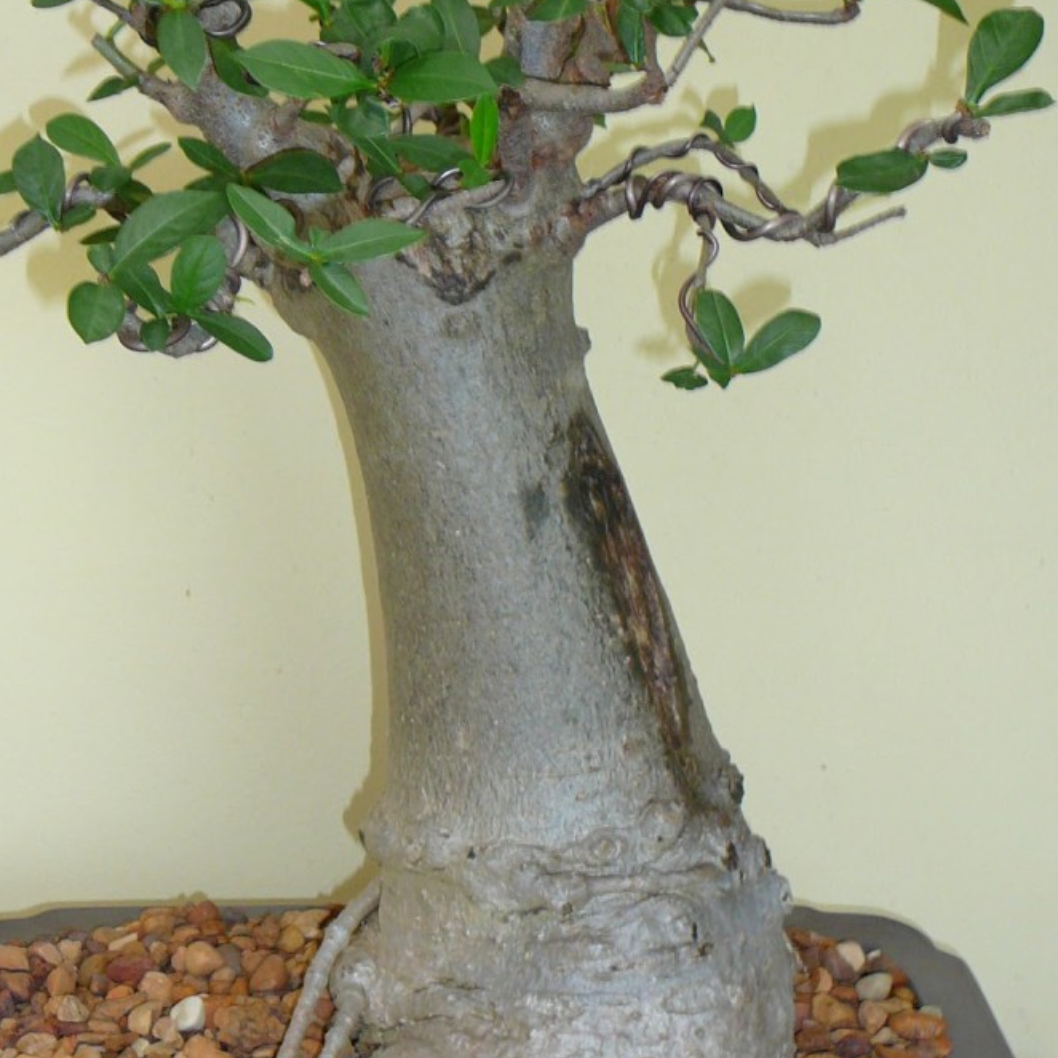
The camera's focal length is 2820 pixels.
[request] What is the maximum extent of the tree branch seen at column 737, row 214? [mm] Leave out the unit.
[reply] 123
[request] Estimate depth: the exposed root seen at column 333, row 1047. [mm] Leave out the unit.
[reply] 909
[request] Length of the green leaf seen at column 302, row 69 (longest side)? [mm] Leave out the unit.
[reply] 37
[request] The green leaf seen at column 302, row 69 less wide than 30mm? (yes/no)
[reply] Yes.
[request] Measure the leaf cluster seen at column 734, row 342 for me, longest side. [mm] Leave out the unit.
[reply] 49
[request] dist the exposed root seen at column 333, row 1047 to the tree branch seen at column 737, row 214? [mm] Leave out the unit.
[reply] 301
